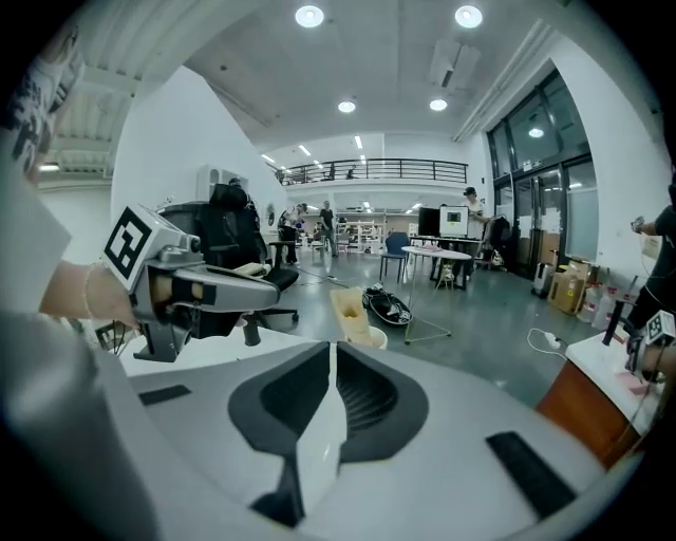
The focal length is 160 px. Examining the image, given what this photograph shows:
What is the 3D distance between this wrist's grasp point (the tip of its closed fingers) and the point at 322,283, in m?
2.364

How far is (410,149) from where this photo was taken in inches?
197.08

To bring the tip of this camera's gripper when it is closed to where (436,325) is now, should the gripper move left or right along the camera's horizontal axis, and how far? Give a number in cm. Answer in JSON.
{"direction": "right", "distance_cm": 89.7}

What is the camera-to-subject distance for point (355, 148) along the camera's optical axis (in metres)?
6.080

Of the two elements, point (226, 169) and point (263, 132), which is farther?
point (263, 132)

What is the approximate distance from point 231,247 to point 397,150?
6860 mm

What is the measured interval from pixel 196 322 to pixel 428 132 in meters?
7.450

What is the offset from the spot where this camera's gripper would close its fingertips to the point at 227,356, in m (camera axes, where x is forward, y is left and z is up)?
(0.222, 0.273, -0.179)

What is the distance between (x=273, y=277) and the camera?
3.756 feet

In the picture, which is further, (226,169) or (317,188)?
(317,188)

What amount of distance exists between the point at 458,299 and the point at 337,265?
8.315ft

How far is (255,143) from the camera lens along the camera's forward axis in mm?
5582

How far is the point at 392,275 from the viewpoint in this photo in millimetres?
2948

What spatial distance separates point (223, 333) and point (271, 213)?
428.9 cm

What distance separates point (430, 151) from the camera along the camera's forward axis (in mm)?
4720

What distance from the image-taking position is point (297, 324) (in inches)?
52.52

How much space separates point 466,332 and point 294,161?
8.572 m

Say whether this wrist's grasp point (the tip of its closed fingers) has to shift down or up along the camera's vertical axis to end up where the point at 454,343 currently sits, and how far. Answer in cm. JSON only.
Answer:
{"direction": "down", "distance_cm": 55.5}

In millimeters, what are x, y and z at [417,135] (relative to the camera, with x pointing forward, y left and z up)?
(4753, -3065, 4971)

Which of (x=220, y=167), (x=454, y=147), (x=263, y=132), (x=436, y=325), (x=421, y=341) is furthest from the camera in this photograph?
(x=263, y=132)

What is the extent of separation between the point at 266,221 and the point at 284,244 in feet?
9.120

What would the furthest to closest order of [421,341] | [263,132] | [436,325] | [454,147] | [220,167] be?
[263,132] > [454,147] > [220,167] > [436,325] > [421,341]

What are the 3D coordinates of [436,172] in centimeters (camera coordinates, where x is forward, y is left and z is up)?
(476.7, -357.6, 335.1)

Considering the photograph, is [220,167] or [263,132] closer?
[220,167]

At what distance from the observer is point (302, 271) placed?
316.8cm

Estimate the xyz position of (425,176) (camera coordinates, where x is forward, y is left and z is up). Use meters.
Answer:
(4.932, -3.155, 3.197)

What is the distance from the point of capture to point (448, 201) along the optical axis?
16.719 ft
